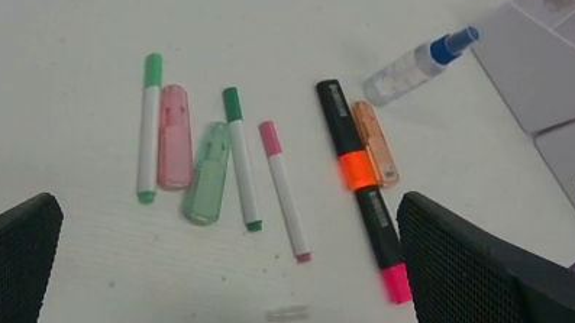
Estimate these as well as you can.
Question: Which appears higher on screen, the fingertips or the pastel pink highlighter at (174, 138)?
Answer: The pastel pink highlighter at (174, 138)

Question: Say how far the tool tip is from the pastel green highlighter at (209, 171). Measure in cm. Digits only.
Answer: 30.0

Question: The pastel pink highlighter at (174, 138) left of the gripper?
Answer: Yes

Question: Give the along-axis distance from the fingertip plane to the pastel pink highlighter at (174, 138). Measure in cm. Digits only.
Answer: 21.7

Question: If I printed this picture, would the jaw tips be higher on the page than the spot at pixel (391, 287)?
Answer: Yes

